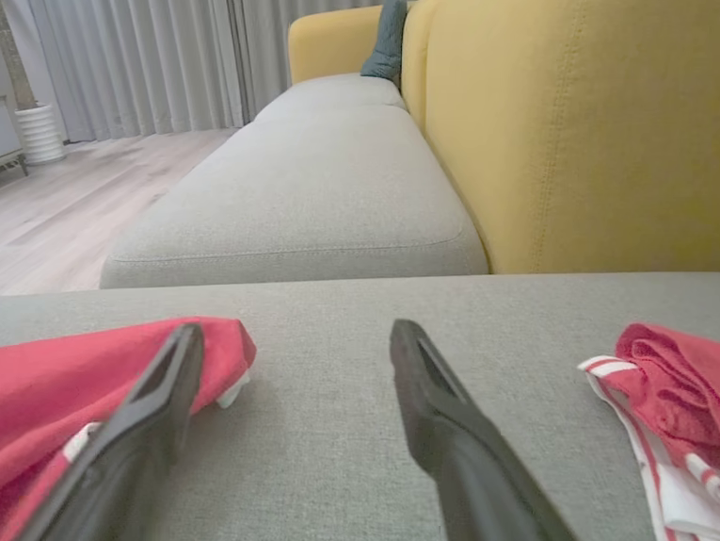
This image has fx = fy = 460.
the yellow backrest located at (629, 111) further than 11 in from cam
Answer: yes
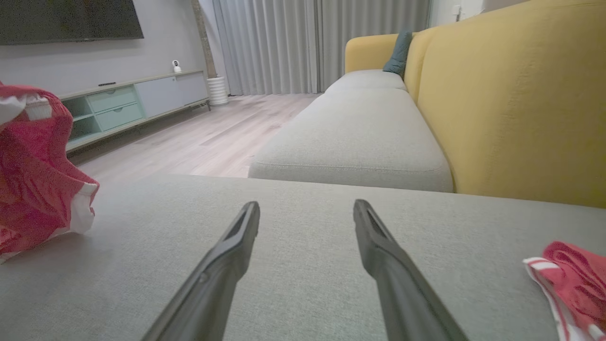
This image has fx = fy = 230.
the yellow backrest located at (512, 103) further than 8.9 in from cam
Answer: yes
